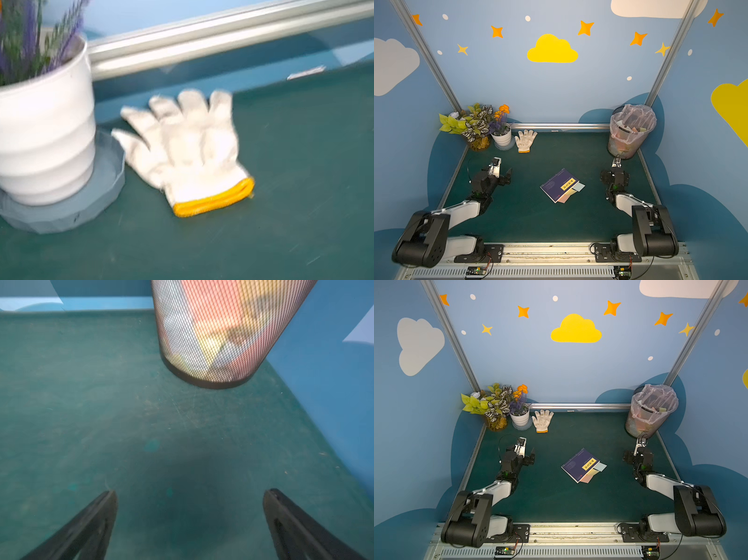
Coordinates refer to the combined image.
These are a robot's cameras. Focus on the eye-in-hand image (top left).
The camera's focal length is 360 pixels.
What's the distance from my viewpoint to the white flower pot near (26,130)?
253 millimetres
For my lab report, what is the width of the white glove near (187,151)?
100 millimetres
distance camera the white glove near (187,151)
325 millimetres
